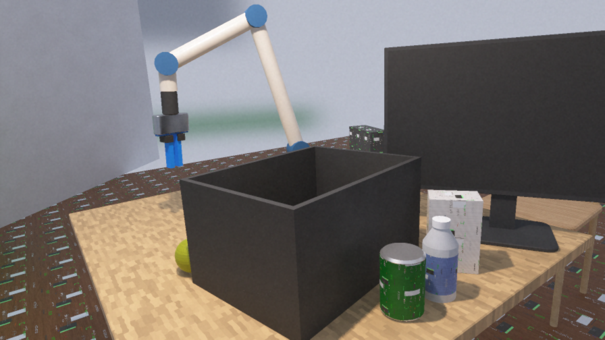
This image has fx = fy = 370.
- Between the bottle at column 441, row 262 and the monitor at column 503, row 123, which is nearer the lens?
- the bottle
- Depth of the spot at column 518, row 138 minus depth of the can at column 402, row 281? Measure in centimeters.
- Something like 26.7 centimeters.
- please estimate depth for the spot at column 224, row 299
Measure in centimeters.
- Depth: 69.3 centimeters.
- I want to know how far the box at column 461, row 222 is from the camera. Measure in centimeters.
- Close to 72.8 centimeters.
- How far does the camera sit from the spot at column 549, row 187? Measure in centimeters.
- Approximately 85.6 centimeters.
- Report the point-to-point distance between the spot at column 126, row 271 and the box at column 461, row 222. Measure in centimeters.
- Around 71.5 centimeters.
